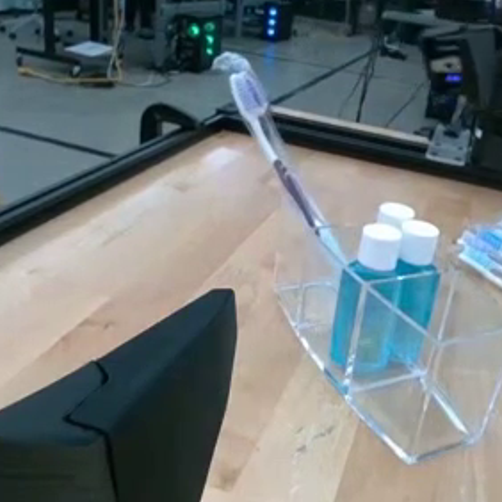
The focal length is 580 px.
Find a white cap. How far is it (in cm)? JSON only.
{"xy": [378, 253], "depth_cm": 32.7}
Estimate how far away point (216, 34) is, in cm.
393.6
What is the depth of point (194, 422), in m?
0.08
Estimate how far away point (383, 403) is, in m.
0.33
